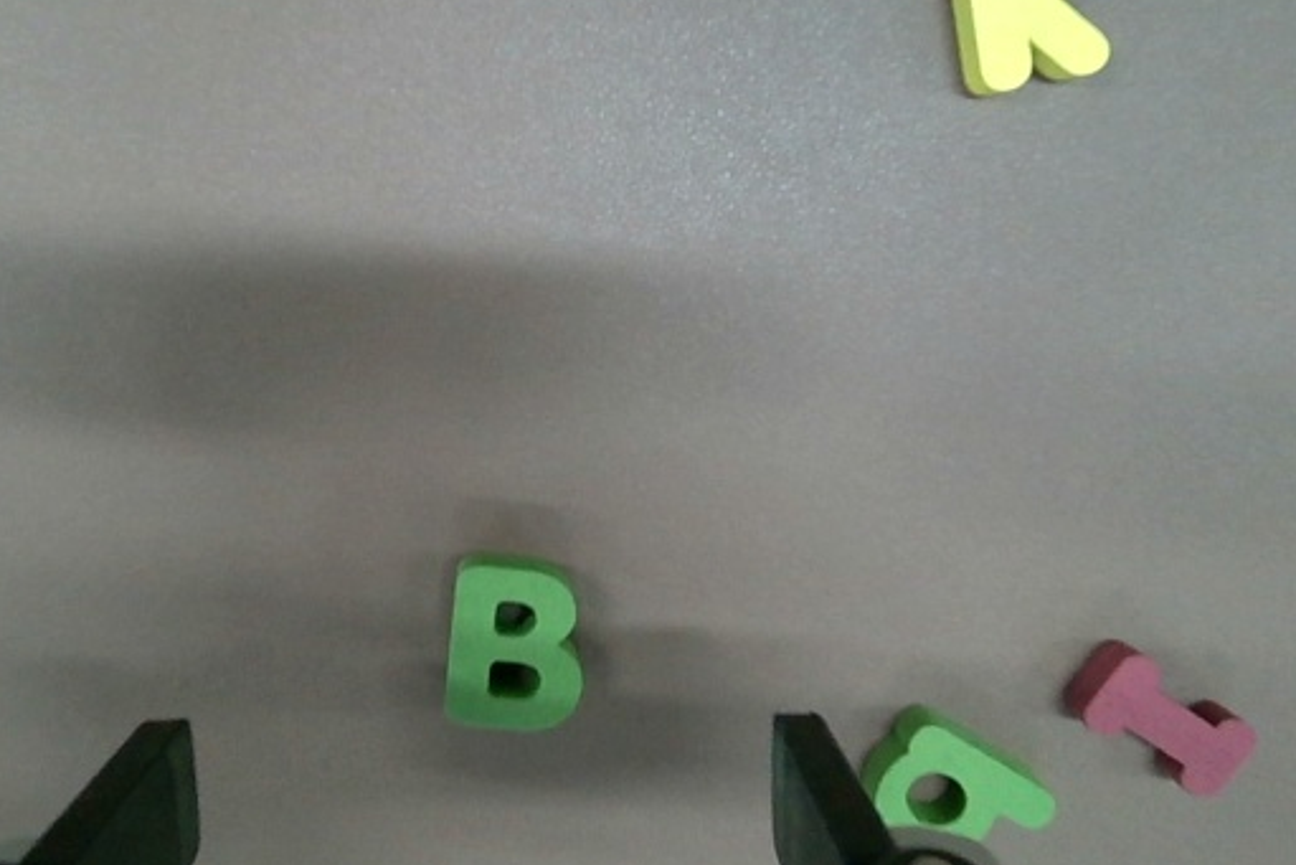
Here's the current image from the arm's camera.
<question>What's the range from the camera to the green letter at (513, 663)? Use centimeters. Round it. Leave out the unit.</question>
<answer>19</answer>
